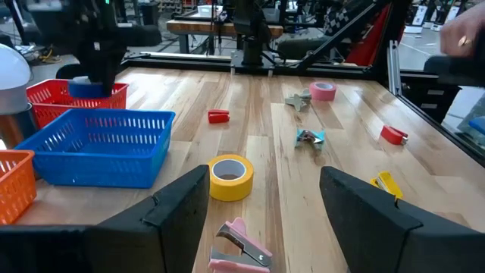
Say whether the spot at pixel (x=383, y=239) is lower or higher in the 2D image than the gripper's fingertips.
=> In the 2D image, the spot at pixel (x=383, y=239) appears lower than the gripper's fingertips.
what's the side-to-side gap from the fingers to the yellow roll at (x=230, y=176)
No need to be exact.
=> Something like 28 mm left.
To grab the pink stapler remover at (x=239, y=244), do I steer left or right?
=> Left, judging by the image.
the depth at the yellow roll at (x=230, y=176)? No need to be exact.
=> Maybe 319 mm.
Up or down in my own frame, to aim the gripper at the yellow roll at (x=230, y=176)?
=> The gripper should go down.
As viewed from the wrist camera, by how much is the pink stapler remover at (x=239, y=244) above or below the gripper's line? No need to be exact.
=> Move 117 mm down.
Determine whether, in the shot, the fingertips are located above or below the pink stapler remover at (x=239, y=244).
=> In the shot, the fingertips are above the pink stapler remover at (x=239, y=244).
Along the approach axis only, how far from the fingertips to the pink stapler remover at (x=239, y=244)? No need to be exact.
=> 87 mm along the approach axis.
